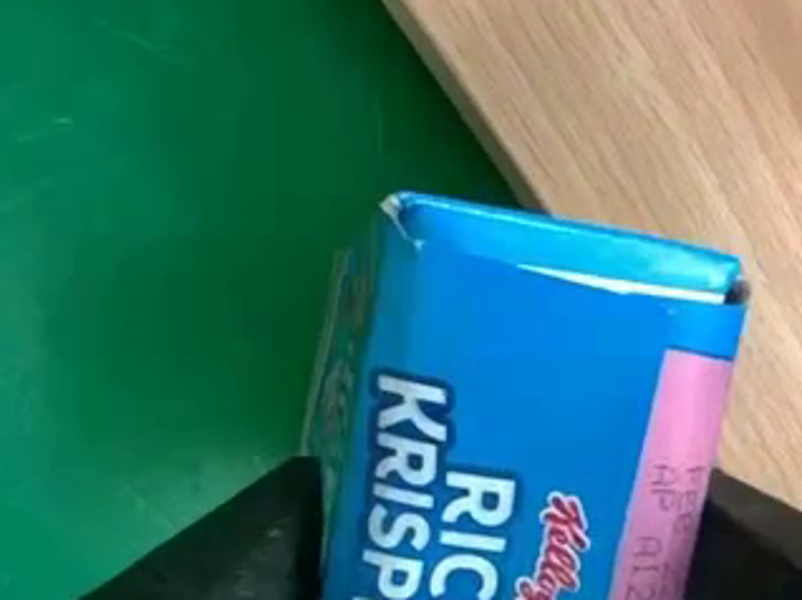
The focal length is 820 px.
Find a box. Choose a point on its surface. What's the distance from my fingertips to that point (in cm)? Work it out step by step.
Where the fingertips would meet: at (512, 502), depth ≈ 10.9 cm
Box: at (528, 349), depth ≈ 8.0 cm
Forward = object depth − fingertip depth = 8.0 − 10.9 = -2.9 cm
Right of the fingertips ≈ -0.1 cm
Down from the fingertips ≈ -2.0 cm
Straight-line distance = √(forward² + right² + down²) = √((-2.9)² + (-0.1)² + (-2.0)²) = 3.5 cm
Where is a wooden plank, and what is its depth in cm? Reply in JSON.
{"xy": [669, 51], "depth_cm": 16.2}
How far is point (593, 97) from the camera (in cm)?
16.0
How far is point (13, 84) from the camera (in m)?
0.18
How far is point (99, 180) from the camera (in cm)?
18.8
